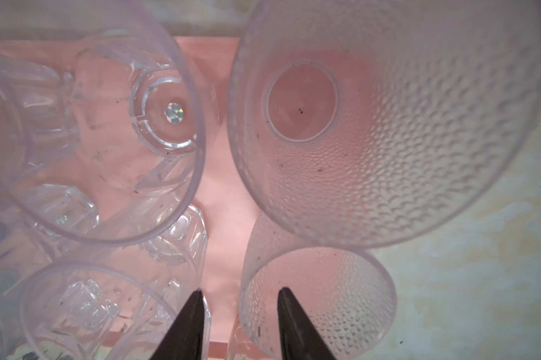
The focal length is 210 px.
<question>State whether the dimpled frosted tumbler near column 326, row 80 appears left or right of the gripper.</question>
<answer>right</answer>
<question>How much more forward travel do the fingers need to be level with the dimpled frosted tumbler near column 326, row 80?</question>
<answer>0.089 metres</answer>
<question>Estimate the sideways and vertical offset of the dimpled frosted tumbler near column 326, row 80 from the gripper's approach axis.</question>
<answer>right: 0.058 metres and up: 0.079 metres</answer>
